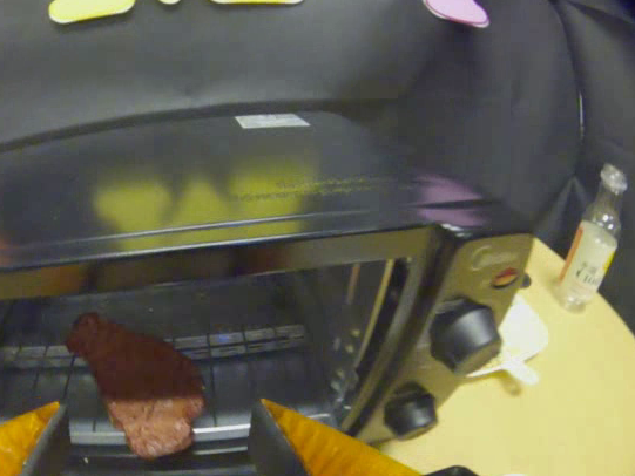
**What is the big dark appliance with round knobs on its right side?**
It is a toaster oven.

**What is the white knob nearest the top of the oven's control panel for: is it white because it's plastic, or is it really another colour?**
Black

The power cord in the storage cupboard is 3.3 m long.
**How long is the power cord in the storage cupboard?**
The power cord in the storage cupboard is 3.3 m long.

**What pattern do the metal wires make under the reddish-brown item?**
The wires form a grid of crossing bars, like a rack.

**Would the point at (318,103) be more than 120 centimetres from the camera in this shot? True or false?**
False.

